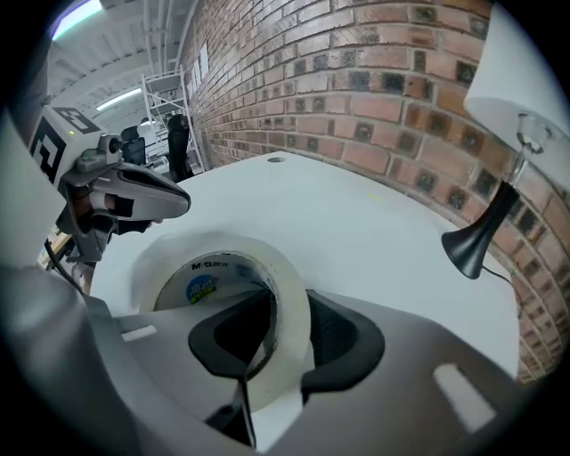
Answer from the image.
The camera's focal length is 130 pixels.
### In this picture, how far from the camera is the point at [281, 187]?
263mm

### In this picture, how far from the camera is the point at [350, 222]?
184mm

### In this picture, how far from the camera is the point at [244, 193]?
250mm

